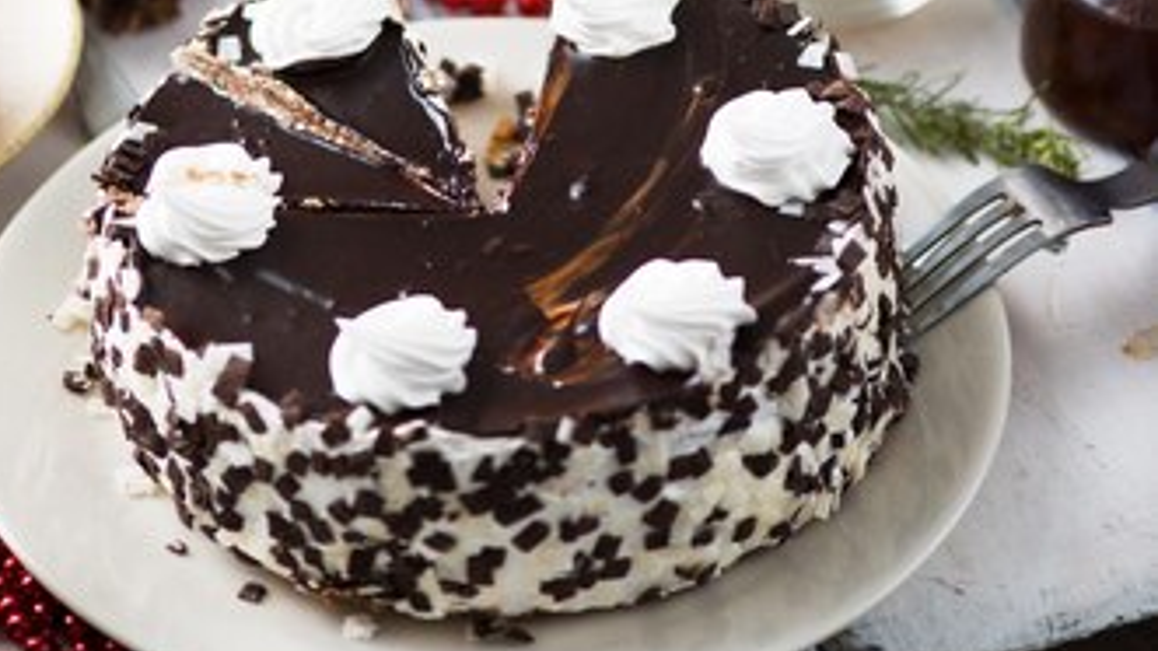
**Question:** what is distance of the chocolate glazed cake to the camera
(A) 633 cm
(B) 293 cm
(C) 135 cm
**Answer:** (C) 135 cm

